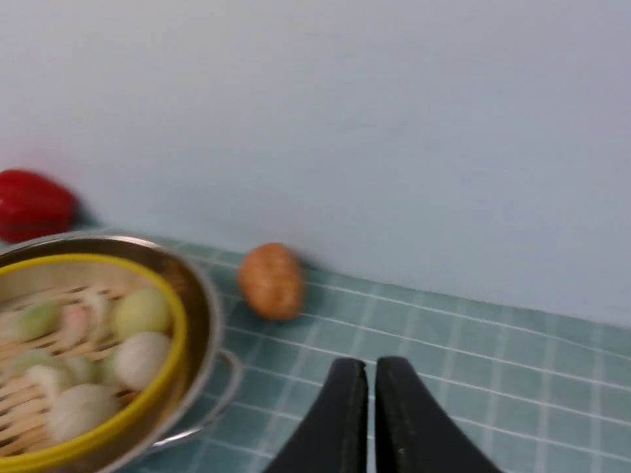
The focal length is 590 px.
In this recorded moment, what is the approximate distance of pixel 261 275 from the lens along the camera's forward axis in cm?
59.7

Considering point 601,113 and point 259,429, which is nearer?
point 601,113

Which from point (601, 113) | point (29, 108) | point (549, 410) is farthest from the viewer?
point (29, 108)

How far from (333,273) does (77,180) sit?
315 millimetres

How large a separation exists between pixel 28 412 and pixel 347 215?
0.329 meters

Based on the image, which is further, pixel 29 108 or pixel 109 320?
pixel 29 108

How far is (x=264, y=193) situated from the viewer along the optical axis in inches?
24.68

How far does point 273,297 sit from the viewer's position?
0.594 metres

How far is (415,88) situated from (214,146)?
0.220 m

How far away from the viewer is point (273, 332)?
2.037ft

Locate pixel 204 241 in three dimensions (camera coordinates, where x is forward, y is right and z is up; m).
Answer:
(0.712, -0.131, -0.006)

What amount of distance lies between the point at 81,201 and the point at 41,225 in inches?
2.25

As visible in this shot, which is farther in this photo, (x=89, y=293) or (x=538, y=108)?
(x=89, y=293)

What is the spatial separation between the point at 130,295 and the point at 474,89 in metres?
0.347

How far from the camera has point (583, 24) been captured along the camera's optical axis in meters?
0.412

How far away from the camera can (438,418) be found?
3.50 inches

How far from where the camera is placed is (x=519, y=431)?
51.7cm

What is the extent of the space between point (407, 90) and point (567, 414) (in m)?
0.321

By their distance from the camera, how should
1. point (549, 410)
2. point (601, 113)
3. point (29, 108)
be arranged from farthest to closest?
point (29, 108) > point (549, 410) > point (601, 113)

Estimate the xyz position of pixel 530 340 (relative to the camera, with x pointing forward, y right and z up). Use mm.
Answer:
(595, 218, -106)

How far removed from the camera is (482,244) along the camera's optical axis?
577 millimetres

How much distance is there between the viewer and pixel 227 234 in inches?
27.15

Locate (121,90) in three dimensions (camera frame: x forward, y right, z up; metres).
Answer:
(0.592, -0.186, 0.141)
